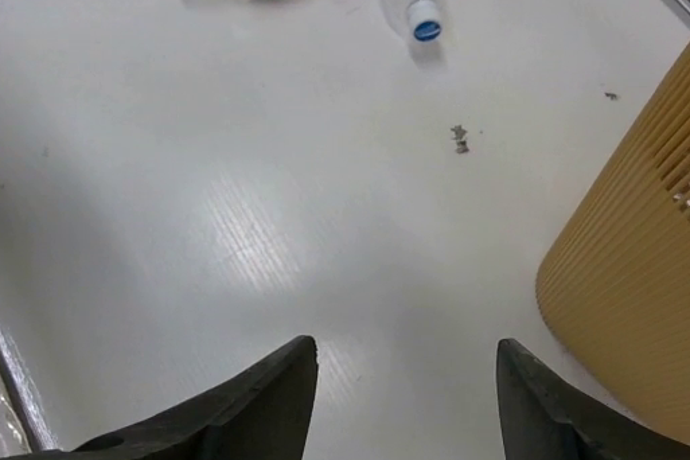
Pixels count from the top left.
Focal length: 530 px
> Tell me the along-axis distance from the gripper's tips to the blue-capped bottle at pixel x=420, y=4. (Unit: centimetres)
40.8 cm.
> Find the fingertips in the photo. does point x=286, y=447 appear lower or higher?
Lower.
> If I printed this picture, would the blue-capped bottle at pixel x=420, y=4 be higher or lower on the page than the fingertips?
Higher.
